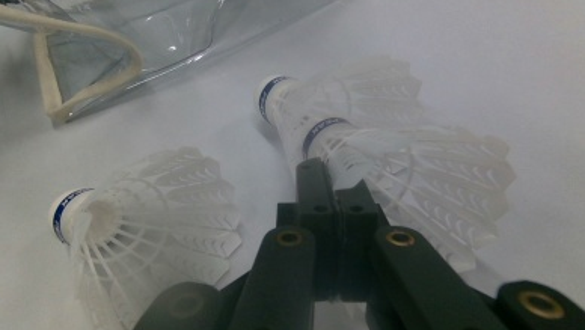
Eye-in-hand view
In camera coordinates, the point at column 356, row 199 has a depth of 8.4 centimeters.
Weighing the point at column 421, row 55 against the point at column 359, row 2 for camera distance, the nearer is the point at column 421, row 55.
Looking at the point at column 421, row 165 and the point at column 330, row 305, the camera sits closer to the point at column 330, row 305.
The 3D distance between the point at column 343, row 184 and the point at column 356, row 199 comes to 2.5 centimeters.
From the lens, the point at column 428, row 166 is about 12.4 centimeters away.
